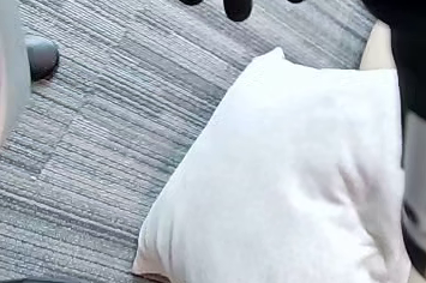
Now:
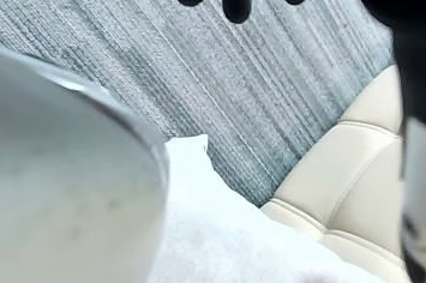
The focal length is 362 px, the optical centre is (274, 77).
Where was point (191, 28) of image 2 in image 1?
out of view
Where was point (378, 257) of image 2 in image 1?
out of view
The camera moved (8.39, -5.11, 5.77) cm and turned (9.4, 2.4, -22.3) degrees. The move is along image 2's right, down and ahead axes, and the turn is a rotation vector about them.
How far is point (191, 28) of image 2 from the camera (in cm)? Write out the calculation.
In image 1: out of view, so can't triangulate
Estimated depth ≈ 58.2 cm
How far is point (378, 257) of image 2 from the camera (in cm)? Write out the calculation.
In image 1: out of view, so can't triangulate
Estimated depth ≈ 40.0 cm
